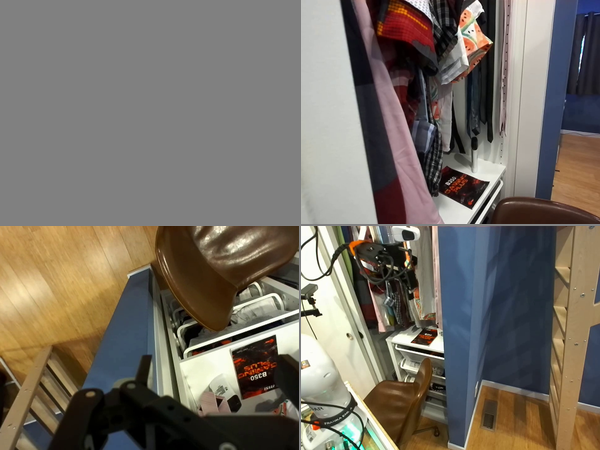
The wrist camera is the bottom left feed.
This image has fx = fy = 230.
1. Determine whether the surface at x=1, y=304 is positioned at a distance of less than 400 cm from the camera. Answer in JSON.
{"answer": true}
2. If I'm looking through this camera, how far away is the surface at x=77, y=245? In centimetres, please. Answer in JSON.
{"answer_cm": 130.6}
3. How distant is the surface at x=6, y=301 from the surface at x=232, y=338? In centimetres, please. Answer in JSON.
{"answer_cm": 136.2}
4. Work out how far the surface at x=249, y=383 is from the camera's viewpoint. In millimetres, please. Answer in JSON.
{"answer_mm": 730}
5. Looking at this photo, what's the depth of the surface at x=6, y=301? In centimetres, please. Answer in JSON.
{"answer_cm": 146.7}
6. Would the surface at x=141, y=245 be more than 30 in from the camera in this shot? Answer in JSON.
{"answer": true}
